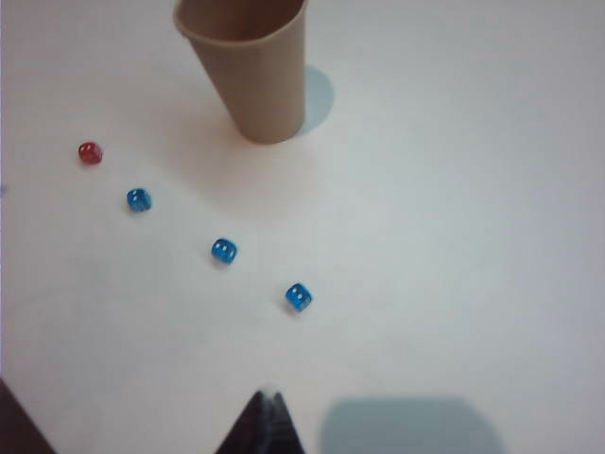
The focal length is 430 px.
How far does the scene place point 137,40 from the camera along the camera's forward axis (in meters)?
0.38

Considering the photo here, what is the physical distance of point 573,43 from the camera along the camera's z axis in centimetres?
32.3

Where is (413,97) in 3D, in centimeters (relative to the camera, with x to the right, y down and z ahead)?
(7.8, -9.4, 31.6)

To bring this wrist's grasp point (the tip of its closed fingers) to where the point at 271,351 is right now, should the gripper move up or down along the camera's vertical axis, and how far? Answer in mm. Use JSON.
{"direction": "down", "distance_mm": 34}

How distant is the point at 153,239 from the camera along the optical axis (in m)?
0.28

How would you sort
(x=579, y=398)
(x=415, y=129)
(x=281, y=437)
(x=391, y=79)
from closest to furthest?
(x=281, y=437) < (x=579, y=398) < (x=415, y=129) < (x=391, y=79)

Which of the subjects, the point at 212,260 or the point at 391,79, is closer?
the point at 212,260

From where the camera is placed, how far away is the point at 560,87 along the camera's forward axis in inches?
12.03

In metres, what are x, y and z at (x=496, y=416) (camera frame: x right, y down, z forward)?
(0.094, 0.095, 0.215)

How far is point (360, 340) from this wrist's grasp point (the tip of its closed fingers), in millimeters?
151

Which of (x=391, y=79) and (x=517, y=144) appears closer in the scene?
(x=517, y=144)

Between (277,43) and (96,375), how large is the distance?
0.693 feet

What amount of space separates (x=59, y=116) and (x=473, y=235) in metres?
0.33

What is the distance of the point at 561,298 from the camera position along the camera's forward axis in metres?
0.24

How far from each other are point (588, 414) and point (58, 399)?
28.0 cm

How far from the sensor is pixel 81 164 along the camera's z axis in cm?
32.2

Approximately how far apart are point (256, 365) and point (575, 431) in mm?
163

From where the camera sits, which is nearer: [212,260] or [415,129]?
[212,260]

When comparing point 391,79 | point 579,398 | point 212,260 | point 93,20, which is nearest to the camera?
point 579,398

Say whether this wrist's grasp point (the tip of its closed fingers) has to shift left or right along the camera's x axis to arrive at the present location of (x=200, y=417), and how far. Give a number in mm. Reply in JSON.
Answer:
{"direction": "left", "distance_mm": 48}

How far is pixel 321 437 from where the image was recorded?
21.9 cm

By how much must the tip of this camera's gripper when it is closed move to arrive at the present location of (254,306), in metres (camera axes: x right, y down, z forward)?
(-0.023, 0.011, 0.160)

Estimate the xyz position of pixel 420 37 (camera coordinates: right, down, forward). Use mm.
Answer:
(89, -150, 344)

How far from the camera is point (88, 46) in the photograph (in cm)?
38.5

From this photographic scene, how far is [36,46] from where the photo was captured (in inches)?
15.52

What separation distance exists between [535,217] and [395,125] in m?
0.11

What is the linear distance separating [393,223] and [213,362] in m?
0.14
